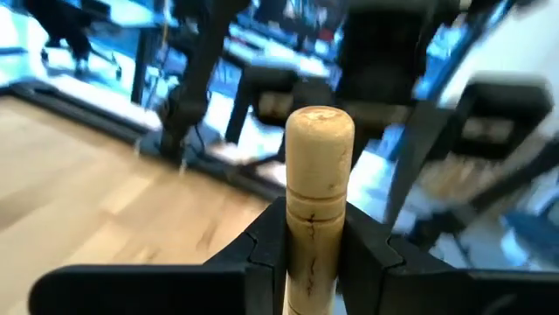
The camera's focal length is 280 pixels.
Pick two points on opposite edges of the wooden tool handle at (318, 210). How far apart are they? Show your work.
Actual span: about 1.6 cm
Endpoints: (286, 210), (344, 210)
Apparent span = 344 - 286 = 58 px
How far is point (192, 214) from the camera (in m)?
0.523
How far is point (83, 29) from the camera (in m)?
2.463
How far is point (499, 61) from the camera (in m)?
2.669
